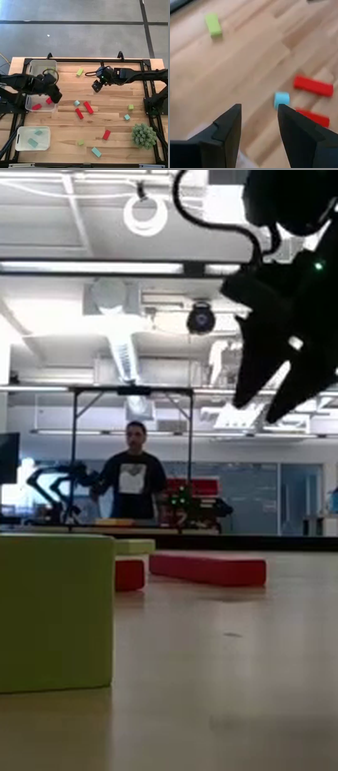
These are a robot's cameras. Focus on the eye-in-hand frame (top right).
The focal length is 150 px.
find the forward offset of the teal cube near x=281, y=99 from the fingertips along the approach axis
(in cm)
approx. 20.4 cm
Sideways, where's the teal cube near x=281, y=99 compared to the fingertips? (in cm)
right: 6.2 cm
